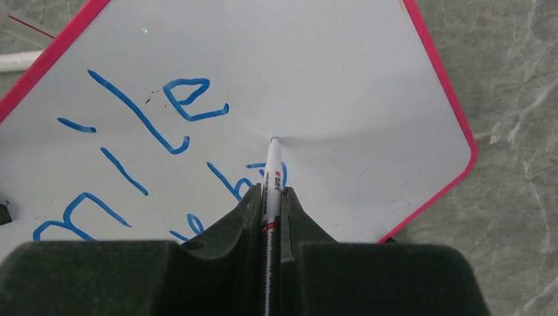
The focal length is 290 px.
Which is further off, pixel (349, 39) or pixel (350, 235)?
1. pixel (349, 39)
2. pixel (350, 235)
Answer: 2. pixel (350, 235)
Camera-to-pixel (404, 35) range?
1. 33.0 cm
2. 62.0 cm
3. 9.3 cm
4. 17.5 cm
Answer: 4. 17.5 cm
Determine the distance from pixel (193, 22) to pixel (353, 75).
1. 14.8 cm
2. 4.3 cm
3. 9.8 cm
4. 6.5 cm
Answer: 3. 9.8 cm
